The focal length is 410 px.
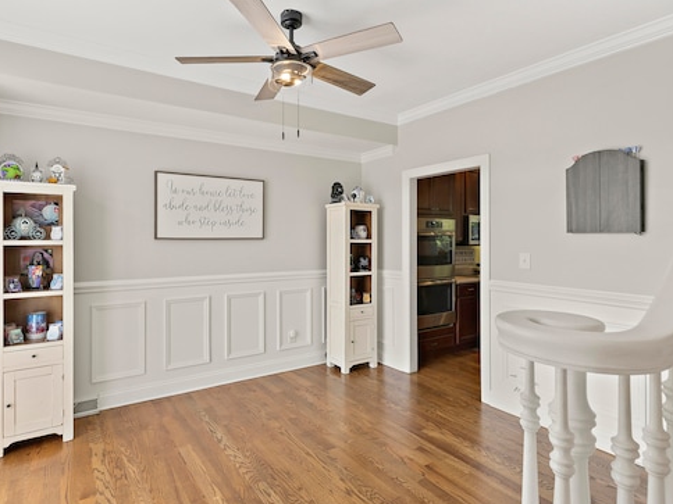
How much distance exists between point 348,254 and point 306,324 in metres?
0.86

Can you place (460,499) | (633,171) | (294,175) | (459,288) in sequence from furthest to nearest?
1. (459,288)
2. (294,175)
3. (633,171)
4. (460,499)

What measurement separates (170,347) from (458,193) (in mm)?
3647

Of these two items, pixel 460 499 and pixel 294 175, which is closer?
pixel 460 499

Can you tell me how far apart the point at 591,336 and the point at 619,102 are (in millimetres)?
2732

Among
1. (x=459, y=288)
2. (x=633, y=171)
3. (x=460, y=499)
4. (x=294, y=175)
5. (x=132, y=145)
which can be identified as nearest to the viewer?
(x=460, y=499)

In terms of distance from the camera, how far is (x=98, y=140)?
3.09m

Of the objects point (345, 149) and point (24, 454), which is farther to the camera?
point (345, 149)

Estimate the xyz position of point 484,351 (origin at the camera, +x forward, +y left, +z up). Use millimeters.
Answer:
(3543, -1214, -825)

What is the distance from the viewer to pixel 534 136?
124 inches

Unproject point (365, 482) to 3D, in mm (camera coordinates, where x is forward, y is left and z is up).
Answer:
(2352, -150, -1282)

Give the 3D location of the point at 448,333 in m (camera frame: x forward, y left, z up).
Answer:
(4.92, -1.28, -0.94)

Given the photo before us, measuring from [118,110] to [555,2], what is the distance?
2.90 metres

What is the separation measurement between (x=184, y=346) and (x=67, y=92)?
2.18 m

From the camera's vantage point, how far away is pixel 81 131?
118 inches

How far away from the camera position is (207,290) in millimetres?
3686

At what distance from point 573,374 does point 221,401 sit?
3.16 m

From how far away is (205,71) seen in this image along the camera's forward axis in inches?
117

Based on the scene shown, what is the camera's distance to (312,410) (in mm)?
3263

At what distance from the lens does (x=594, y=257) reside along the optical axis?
9.34 feet

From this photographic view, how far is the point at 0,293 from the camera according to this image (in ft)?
8.06

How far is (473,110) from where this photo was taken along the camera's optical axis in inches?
139

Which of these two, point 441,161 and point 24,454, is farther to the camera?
point 441,161
